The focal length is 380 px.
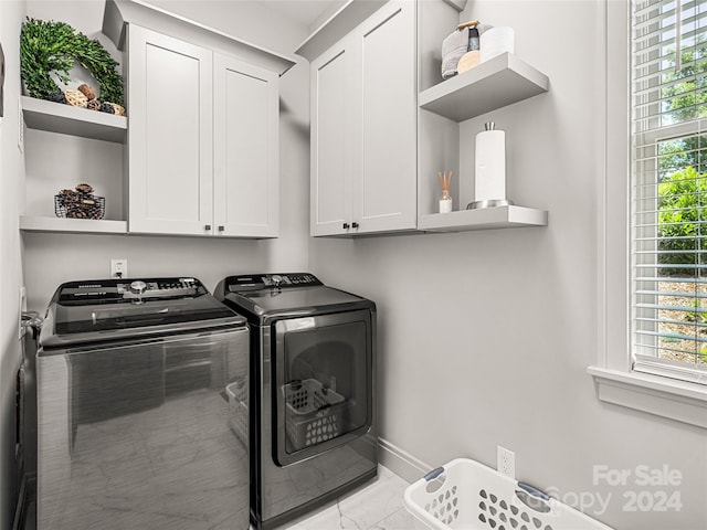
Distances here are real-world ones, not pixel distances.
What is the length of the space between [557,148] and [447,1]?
2.84 ft

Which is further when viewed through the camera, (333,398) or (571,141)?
(333,398)

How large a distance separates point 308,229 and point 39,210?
5.01 ft

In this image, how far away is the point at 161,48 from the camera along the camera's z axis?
189 centimetres

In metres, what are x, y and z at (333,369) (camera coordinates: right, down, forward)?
(-0.10, 0.52, 1.92)

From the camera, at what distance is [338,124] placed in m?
2.09

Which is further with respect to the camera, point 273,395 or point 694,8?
point 273,395

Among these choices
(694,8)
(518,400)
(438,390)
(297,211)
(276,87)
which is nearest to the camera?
(694,8)

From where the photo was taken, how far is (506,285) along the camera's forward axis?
161cm

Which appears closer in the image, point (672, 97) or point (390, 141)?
point (672, 97)

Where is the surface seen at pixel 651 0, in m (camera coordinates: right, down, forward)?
(0.95, -0.84, 1.22)

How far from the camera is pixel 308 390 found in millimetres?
1830

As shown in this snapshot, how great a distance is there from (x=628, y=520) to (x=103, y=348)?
188cm

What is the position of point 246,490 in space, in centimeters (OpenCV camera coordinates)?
(-46, 98, 167)

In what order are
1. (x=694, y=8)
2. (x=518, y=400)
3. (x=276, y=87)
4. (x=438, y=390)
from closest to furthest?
(x=694, y=8) → (x=518, y=400) → (x=438, y=390) → (x=276, y=87)

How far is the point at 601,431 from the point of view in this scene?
1331 millimetres

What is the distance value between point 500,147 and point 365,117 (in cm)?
72

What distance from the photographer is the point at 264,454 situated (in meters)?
1.69

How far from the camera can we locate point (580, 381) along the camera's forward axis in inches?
54.5

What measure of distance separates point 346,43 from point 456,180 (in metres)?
0.95

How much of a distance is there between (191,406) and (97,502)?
408mm

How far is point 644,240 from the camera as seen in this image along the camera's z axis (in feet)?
4.09

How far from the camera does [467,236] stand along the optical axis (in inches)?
69.1
